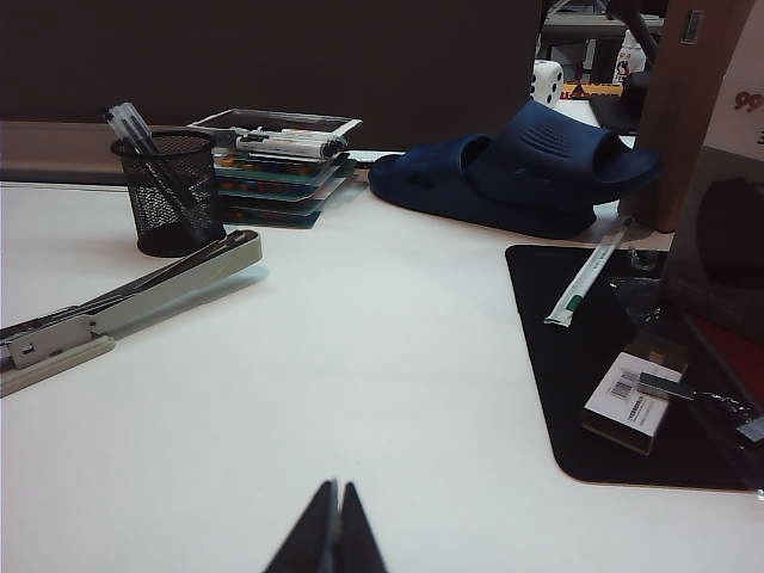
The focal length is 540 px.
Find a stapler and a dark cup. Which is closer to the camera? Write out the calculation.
Stapler: pixel (45, 345), depth ≈ 36.1 cm
Dark cup: pixel (171, 182), depth ≈ 49.5 cm
Depths: 36.1 < 49.5
Answer: stapler
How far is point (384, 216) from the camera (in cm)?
61.0
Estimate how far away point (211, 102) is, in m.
0.746
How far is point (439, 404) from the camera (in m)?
0.339
